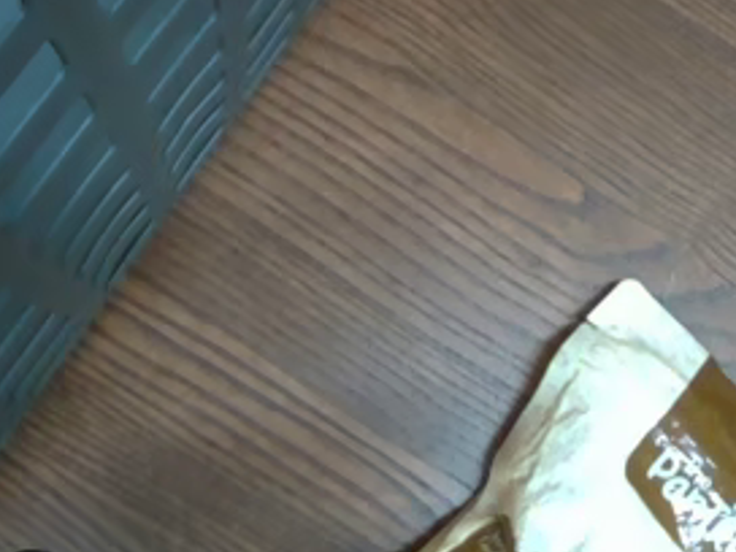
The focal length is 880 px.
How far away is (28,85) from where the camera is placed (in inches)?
5.63

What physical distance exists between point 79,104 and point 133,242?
4.18 inches

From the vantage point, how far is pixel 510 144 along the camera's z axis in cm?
34.0

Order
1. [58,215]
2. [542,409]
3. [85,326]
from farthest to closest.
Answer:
1. [542,409]
2. [85,326]
3. [58,215]

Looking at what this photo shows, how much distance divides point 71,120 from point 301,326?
0.550ft

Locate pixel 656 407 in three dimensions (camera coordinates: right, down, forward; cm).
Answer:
(10.1, 4.6, 29.8)

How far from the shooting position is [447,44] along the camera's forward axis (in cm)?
34.7

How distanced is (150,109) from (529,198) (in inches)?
6.89

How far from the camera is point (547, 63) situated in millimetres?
347

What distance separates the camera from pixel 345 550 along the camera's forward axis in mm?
312

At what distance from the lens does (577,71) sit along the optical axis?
0.347 metres

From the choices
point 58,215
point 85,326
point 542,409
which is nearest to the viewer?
point 58,215

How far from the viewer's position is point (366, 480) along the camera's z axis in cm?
31.6

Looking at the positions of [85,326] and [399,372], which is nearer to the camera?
[85,326]

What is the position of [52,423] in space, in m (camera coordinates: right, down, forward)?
(-0.105, 0.050, 0.316)

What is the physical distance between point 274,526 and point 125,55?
192mm

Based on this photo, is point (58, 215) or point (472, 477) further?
point (472, 477)

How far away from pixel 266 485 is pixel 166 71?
0.168 m

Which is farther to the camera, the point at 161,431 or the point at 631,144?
the point at 631,144

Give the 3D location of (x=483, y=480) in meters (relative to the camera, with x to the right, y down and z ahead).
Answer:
(0.042, 0.075, 0.318)

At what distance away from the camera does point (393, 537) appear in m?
0.313

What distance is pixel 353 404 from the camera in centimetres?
32.1
